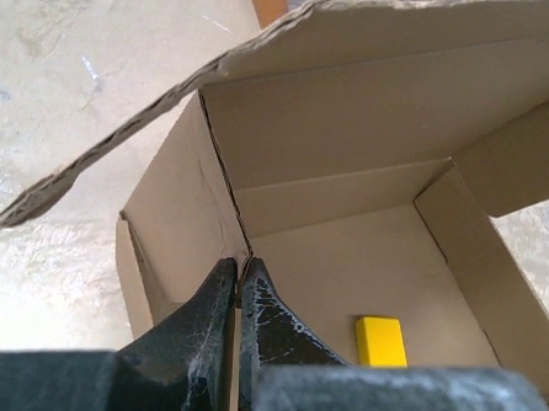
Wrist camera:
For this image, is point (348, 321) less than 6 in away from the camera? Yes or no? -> No
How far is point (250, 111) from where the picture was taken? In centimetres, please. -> Roughly 17.9 cm
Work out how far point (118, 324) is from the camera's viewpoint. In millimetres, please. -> Roughly 301 mm
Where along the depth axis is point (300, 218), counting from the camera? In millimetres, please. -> Roughly 345 mm
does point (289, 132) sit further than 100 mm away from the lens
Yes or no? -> Yes
